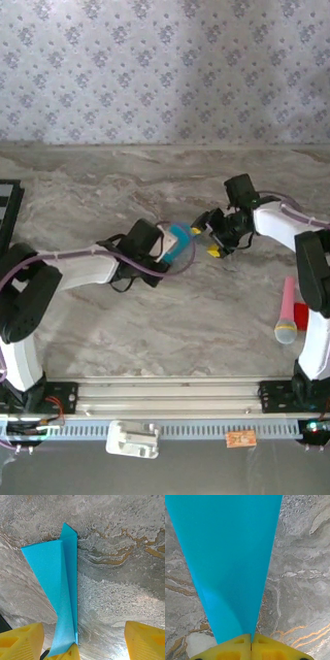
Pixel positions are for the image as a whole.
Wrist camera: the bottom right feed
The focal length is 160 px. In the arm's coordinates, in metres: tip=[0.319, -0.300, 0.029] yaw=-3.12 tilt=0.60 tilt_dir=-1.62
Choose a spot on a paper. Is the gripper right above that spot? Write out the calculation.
Paper: at (226, 556)
Going straight down, the gripper lands at: (249, 639)
Gap right in the picture ~ -0.016 m
Gap up in the picture ~ 0.054 m
Picture right, in the arm's axes = (cos(yaw), sin(yaw)) = (cos(-3.12), sin(-3.12)) = (-1.000, -0.022)
Picture up, in the arm's axes = (-sin(yaw), cos(yaw)) = (0.022, -1.000)
Move = gap right * picture right + gap up * picture up = -0.016 * (-1.000, -0.022) + 0.054 * (0.022, -1.000) = (0.017, -0.054) m
Goal = tip + move = (0.319, -0.300) + (0.017, -0.054) = (0.336, -0.354) m
Length of the move = sqrt(0.017**2 + (-0.054)**2) = 0.057 m
Lined up (within 0.02 m)? 0.057 >= 0.02, so no
